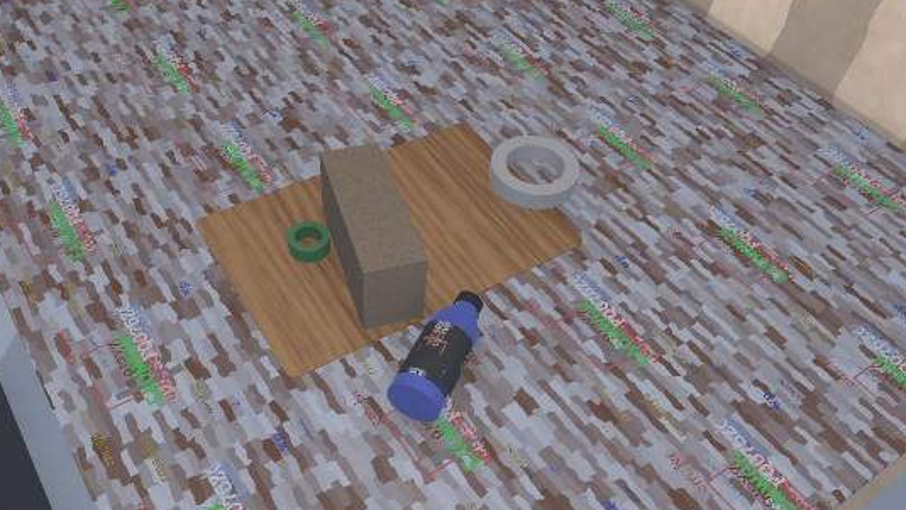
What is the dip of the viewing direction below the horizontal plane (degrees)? 47 deg.
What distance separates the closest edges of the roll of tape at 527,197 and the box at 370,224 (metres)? 0.151 meters.
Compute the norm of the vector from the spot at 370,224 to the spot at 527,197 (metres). 0.245 meters.
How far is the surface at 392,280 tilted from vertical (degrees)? 0 deg.
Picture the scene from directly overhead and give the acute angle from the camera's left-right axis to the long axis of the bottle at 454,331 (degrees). 66 deg.
